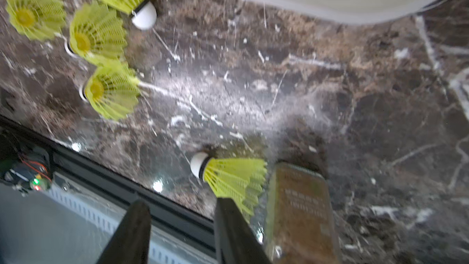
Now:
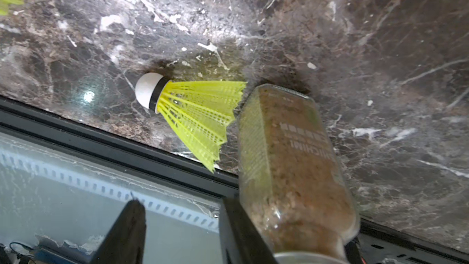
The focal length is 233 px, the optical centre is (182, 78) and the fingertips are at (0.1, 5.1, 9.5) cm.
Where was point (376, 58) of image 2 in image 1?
[359, 143]
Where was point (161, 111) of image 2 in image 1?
[206, 179]
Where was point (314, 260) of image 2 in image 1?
out of view
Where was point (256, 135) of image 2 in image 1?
[270, 198]
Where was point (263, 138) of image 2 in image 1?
[273, 199]
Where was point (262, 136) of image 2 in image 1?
[273, 198]
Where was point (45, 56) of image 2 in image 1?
[138, 141]
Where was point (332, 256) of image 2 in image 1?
out of view
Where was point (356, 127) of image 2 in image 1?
[373, 205]
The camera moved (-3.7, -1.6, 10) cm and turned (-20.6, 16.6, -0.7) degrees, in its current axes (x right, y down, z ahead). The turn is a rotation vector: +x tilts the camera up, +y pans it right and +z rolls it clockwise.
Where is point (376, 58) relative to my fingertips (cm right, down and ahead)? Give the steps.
In image 1: (359, 143)
Lens distortion: small
Without the rotation = (359, 143) rotated by (20.6, -16.6, 0.7) degrees = (266, 55)
Shift in x = 266 - 376 = -110 px
Pixels from centre = 266 - 182 = 84 px
Depth = (focal length * move right - pixels from centre * move ahead) / shift = (233 * (-3.7) - 84 * 10) / (-110) = (-862.1 - 840) / (-110) = -1702.1 / (-110) = 15.5 cm
Right of the camera = (x - centre x) * depth / focal length = (376 - 182) * 15.5 / 233 = 12.9 cm
Down from the camera = (y - centre y) * depth / focal length = (58 - 78) * 15.5 / 233 = -1.3 cm
From the fingertips = (right, down, depth) - fingertips = (12.9, -1.3, 15.5) - (0.1, 5.1, 9.5) = (12.8, -6.4, 6.0) cm
Is that point where the fingertips would close? no
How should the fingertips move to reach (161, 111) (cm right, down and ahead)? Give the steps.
In image 1: (206, 179)
Lens distortion: small
Without the rotation = (206, 179) rotated by (20.6, -16.6, 0.7) degrees = (137, 90)
Shift in x = 137 - 161 = -24 px
Pixels from centre = 137 - 182 = -45 px
Depth = (focal length * move right - pixels from centre * move ahead) / shift = (233 * (-3.7) - (-45) * 10) / (-24) = (-862.1 - (-450)) / (-24) = -412.1 / (-24) = 17.2 cm
Right of the camera = (x - centre x) * depth / focal length = (161 - 182) * 17.2 / 233 = -1.6 cm
Down from the camera = (y - centre y) * depth / focal length = (111 - 78) * 17.2 / 233 = 2.4 cm
From the fingertips = (right, down, depth) - fingertips = (-1.6, 2.4, 17.2) - (0.1, 5.1, 9.5) = (-1.7, -2.7, 7.7) cm
Is that point where the fingertips would close? no
